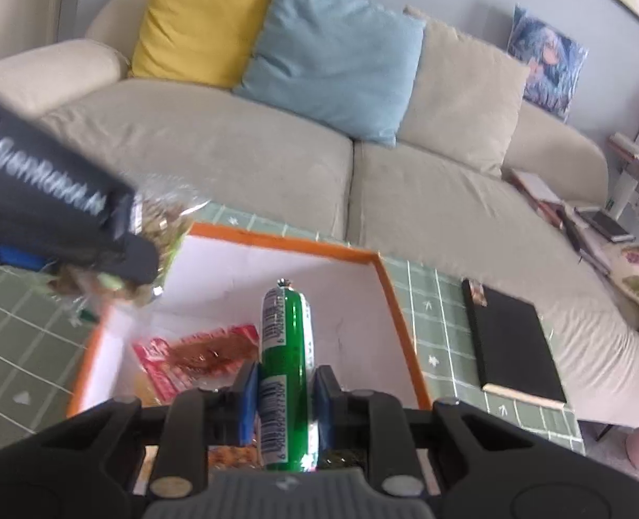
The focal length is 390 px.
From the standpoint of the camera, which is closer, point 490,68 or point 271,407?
point 271,407

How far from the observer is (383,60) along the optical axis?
36.25 inches

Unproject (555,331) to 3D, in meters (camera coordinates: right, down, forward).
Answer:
(0.467, 0.135, 0.668)

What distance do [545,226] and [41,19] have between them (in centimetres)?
321.1

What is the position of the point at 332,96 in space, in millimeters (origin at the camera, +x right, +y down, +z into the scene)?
(38, -408, 931)

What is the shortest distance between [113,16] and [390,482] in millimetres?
1473

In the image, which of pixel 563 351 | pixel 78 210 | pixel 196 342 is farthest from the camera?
pixel 563 351

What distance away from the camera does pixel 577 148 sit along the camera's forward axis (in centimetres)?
115.4

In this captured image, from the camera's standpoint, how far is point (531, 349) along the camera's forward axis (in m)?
0.487

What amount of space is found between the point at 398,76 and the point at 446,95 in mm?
159

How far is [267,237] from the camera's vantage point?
1.092ft

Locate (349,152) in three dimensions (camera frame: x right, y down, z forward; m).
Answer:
(0.071, -0.247, 0.891)

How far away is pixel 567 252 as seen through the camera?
83.0cm

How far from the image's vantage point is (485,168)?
1060mm

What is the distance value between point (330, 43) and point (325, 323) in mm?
798

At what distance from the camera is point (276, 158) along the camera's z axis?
73.0cm

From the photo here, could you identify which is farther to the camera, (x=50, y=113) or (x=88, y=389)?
(x=50, y=113)

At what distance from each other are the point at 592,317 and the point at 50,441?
901 millimetres

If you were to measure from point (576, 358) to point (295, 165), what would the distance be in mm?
701

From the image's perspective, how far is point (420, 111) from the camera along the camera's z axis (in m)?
0.999

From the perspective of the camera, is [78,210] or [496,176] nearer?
[78,210]

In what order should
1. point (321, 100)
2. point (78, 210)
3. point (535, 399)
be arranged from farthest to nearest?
point (321, 100) → point (535, 399) → point (78, 210)

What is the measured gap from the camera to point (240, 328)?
38.2 cm
